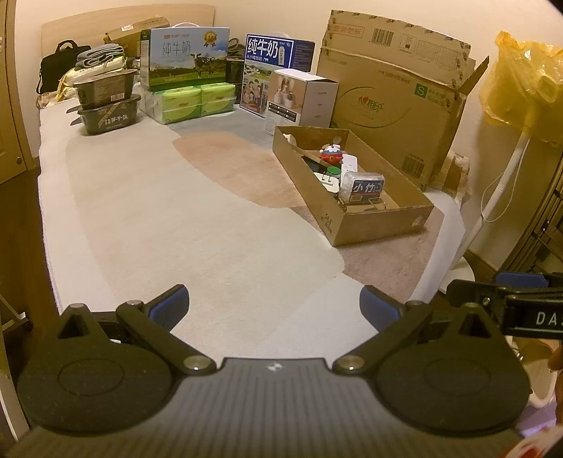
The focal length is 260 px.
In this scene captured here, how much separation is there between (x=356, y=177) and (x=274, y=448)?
0.47 meters

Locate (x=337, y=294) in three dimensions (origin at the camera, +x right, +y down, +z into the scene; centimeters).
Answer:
(8.3, 9.5, 33.1)

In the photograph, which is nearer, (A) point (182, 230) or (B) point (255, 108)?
(A) point (182, 230)

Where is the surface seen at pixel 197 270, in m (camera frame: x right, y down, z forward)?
(-0.101, 0.062, 0.332)

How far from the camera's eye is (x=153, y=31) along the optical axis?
1.749 feet

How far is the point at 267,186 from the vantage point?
50.4 centimetres

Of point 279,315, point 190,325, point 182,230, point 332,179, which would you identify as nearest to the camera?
point 190,325

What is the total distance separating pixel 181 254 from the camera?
1.141ft

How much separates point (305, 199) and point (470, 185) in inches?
38.78

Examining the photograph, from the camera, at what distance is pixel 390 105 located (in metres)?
0.55

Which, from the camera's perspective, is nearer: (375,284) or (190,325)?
(190,325)

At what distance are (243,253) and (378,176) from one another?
302 mm

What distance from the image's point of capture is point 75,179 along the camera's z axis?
0.44 m

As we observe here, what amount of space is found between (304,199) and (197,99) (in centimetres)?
50.4

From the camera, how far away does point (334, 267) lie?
1.212 ft

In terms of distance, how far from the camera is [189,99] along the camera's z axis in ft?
2.29

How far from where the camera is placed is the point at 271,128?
0.70 m

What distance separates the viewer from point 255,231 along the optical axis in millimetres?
403

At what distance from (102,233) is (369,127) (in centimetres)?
64.6

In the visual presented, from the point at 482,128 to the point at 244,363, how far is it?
126.3 cm

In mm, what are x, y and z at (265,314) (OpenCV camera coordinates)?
(-11, 108, 298)

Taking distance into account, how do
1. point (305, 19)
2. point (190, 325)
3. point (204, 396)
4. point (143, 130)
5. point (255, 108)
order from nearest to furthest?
point (204, 396), point (190, 325), point (143, 130), point (255, 108), point (305, 19)

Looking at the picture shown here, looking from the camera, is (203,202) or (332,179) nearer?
(203,202)
